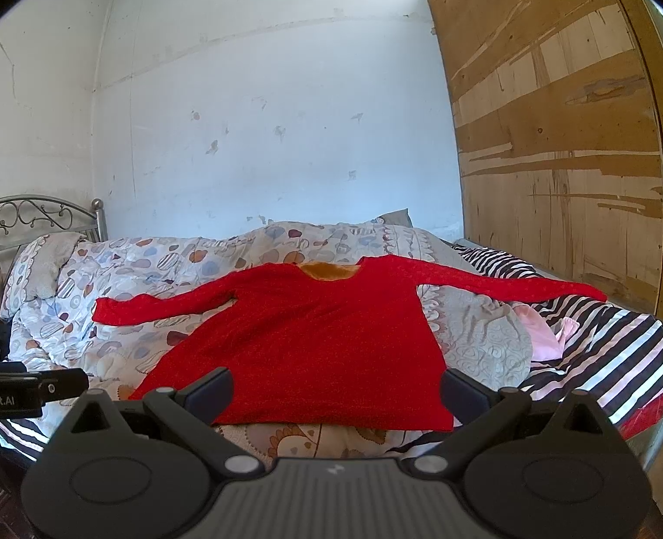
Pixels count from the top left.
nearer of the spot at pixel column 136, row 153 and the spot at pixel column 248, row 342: the spot at pixel column 248, row 342
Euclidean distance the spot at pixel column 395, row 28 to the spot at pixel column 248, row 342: 1.97 m
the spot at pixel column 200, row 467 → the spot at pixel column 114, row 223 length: 2.34 m
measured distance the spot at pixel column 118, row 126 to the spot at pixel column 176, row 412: 2.40 m
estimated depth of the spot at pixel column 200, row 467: 0.05 m
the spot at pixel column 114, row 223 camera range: 1.84 m
